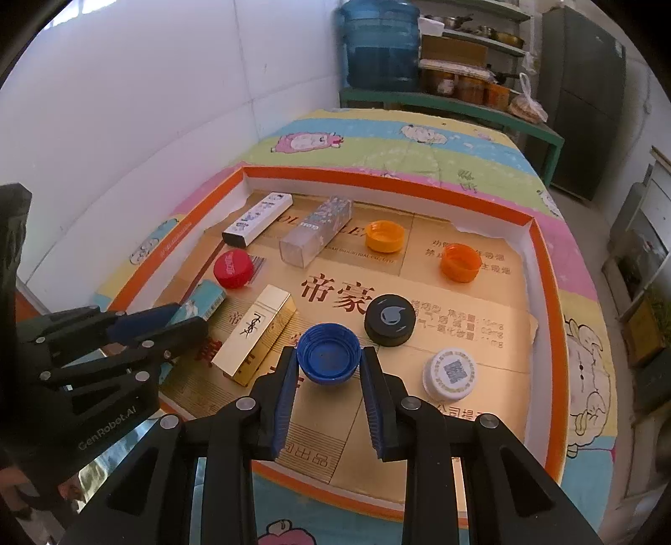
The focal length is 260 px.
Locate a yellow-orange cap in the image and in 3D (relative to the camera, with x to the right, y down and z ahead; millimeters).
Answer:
(385,236), at (42, -38, 192)

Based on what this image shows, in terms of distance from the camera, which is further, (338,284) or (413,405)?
(338,284)

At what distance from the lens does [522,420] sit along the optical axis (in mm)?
106

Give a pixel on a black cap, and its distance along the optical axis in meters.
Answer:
(389, 319), 0.142 meters

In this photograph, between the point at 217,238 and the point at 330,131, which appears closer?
the point at 217,238

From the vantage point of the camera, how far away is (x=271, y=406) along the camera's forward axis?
0.249ft

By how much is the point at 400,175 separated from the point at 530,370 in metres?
0.246

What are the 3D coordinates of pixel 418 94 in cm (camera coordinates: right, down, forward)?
(29.0, -63.6, 64.5)

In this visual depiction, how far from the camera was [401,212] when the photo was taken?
0.224 m

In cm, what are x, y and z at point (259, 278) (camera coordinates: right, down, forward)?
(-5.1, -0.6, 18.2)

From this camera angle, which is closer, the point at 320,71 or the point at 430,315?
the point at 430,315

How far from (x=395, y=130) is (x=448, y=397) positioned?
44.3 cm

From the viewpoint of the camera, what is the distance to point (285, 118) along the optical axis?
1.568 ft

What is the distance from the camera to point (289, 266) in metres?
0.185

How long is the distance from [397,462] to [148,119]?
39.8cm

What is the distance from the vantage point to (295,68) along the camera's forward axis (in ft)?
1.444

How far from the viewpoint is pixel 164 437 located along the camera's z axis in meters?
0.053

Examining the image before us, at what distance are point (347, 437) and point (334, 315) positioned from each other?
0.073m

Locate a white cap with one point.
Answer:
(451, 372)

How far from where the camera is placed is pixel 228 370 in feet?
0.413

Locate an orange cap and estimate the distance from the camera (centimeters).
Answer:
(460, 261), 17.1 centimeters

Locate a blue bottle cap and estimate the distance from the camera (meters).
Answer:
[329,354], 0.122 meters
